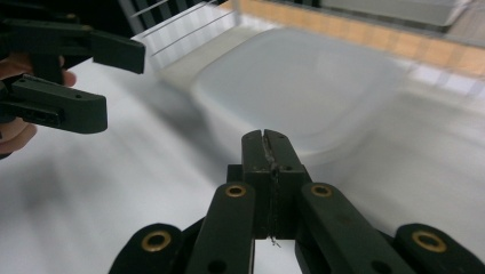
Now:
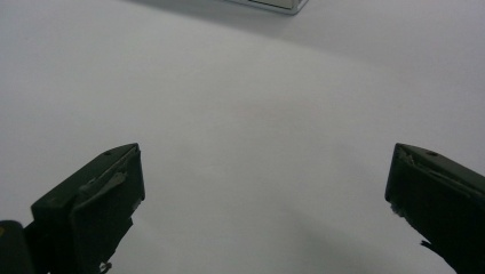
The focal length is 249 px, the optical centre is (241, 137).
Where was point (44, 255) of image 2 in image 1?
on the gripper
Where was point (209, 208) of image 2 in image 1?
out of view
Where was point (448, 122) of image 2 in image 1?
out of view
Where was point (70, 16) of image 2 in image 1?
[158, 195]
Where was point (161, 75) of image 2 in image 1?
out of view
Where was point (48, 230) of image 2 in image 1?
on the gripper
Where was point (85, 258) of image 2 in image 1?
on the gripper
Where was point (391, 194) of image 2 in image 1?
on the gripper
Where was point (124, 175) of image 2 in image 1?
on the gripper
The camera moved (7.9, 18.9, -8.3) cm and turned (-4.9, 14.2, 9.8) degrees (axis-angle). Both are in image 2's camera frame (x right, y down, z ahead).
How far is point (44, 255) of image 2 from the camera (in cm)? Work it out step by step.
Match in image 1: it moves with the camera, so can't triangulate
Depth ≈ 5.6 cm
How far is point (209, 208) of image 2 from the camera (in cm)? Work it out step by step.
Match in image 1: out of view, so can't triangulate
Depth ≈ 14.2 cm
